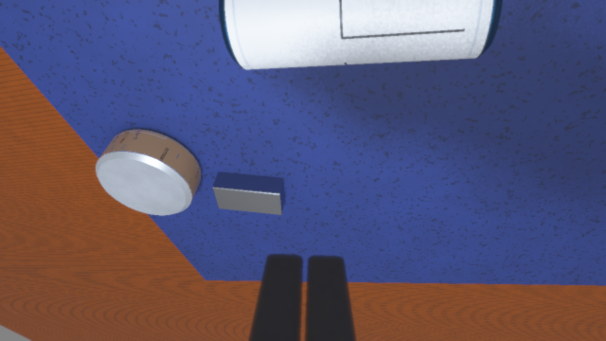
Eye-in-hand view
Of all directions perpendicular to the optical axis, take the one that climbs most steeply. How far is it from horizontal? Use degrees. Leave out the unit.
48
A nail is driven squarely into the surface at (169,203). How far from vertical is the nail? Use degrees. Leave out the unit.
0
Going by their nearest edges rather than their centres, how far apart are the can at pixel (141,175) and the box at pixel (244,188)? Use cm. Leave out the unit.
1.5
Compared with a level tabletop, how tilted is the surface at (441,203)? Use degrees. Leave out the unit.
0
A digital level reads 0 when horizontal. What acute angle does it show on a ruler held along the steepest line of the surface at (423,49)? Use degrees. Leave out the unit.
23
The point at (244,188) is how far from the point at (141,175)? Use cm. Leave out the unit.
8.7
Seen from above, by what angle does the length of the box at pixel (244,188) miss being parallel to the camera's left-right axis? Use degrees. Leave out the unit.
1
